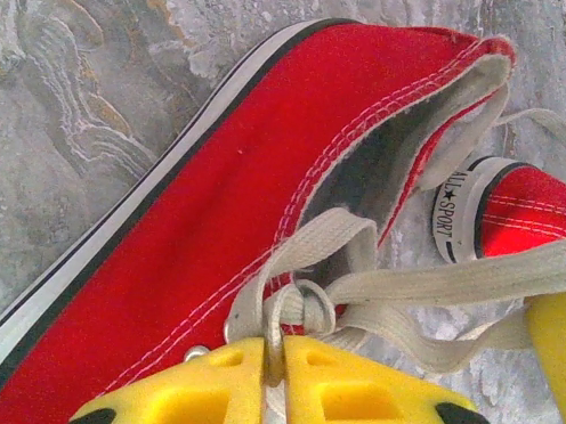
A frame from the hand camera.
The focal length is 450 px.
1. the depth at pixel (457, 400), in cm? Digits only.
6.6
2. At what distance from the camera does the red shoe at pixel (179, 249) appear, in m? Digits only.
0.115
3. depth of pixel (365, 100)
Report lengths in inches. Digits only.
4.8
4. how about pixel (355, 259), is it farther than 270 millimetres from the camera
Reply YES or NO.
NO
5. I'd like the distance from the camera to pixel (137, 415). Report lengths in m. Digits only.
0.063
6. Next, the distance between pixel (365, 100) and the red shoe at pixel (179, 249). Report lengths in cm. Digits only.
6.4
